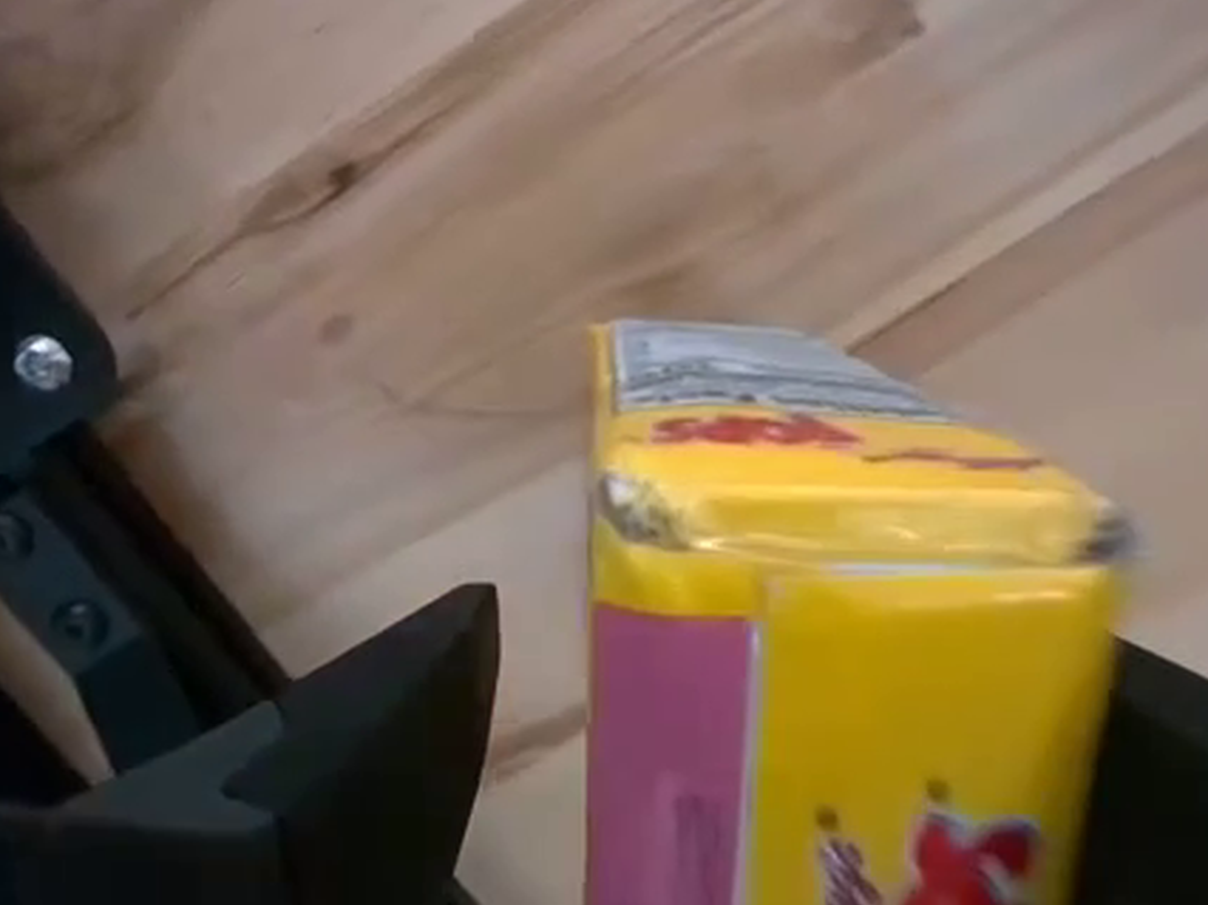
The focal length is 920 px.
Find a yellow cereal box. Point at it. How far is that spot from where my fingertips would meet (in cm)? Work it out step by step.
Where the fingertips would meet: pixel (746, 631), depth ≈ 11.0 cm
Yellow cereal box: pixel (840, 673), depth ≈ 6.6 cm
Forward = object depth − fingertip depth = 6.6 − 11.0 = -4.4 cm
Right of the fingertips ≈ 0.3 cm
Down from the fingertips ≈ -0.5 cm
Straight-line distance = √(forward² + right² + down²) = √((-4.4)² + 0.3² + (-0.5)²) = 4.4 cm
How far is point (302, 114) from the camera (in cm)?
16.2
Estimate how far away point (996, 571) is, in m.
0.066
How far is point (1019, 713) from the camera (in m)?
0.068
